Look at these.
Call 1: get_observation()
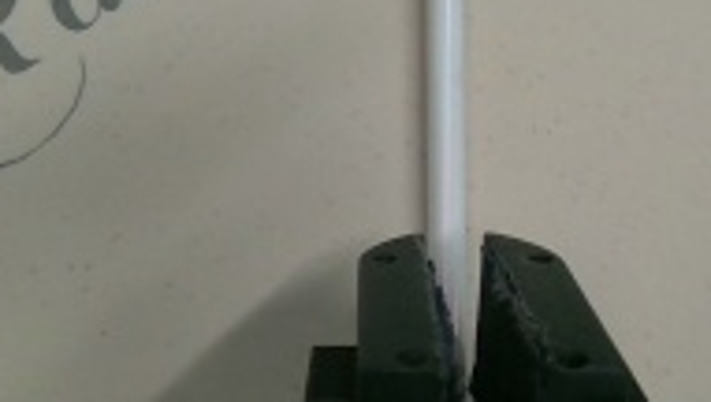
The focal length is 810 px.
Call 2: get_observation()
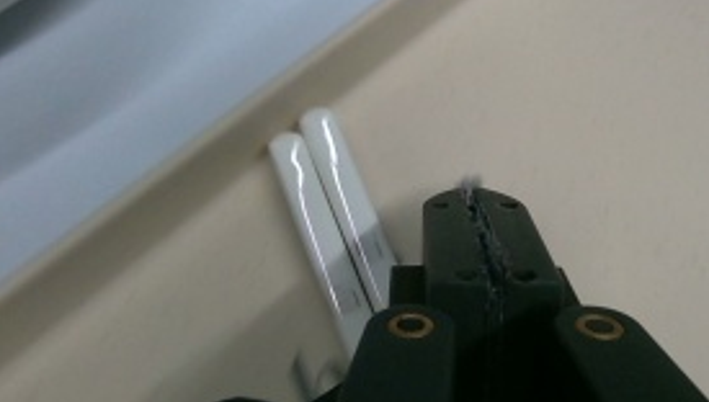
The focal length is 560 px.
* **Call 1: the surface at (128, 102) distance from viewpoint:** 13 centimeters
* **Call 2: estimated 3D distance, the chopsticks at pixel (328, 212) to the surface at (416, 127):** 3 centimeters
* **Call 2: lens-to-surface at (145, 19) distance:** 14 centimeters
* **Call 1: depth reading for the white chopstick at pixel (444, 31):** 14 centimeters
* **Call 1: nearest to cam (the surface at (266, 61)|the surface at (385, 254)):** The surface at (385, 254)
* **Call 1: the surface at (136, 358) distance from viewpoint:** 11 centimeters
